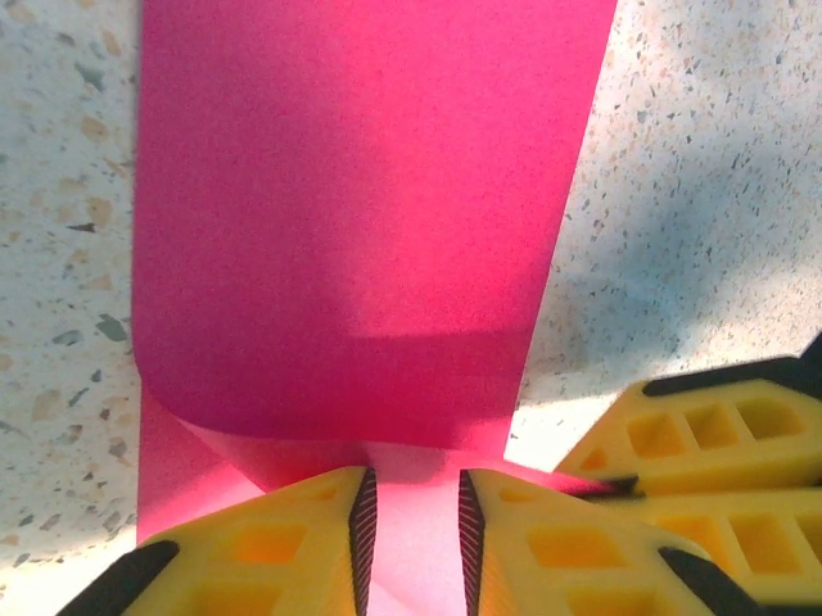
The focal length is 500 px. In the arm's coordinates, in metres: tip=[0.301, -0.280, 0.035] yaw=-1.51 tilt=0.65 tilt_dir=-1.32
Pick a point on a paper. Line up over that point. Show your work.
Paper: pixel (347, 231)
Spot straight below the gripper: (354, 432)
Gap right in the image ≈ 0.002 m
Gap up in the image ≈ 0.045 m
Image right, in the arm's axes = (cos(yaw), sin(yaw)) = (cos(-1.51), sin(-1.51)) = (0.061, -0.998)
Image up, in the arm's axes = (-sin(yaw), cos(yaw)) = (0.998, 0.061)
Move = gap right * image right + gap up * image up = 0.002 * (0.061, -0.998) + 0.045 * (0.998, 0.061) = (0.045, 0.001) m
Target = tip + move = (0.301, -0.280) + (0.045, 0.001) = (0.346, -0.279) m
Length of the move = sqrt(0.045^2 + 0.001^2) = 0.045 m
Already lined up (within 0.02 m)? 0.045 >= 0.02, so no
